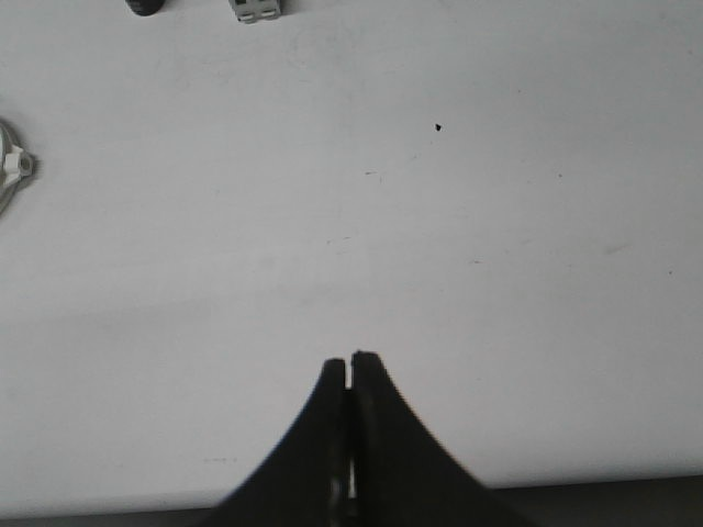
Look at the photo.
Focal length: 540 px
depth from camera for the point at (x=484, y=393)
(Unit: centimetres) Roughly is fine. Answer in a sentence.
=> The point at (x=484, y=393) appears at a camera distance of 31 centimetres.
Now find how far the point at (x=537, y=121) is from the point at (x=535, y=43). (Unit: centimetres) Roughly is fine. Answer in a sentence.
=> As the crow flies, the point at (x=535, y=43) to the point at (x=537, y=121) is 6 centimetres.
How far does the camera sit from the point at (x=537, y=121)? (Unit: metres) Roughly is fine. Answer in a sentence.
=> The camera sees the point at (x=537, y=121) at a depth of 0.37 metres.
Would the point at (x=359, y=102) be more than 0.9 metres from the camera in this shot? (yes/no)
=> No
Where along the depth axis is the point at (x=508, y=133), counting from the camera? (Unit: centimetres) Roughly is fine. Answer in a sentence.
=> The camera is separated from the point at (x=508, y=133) by 37 centimetres.
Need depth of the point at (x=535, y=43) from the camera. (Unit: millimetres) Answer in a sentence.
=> The point at (x=535, y=43) appears at a camera distance of 388 millimetres.
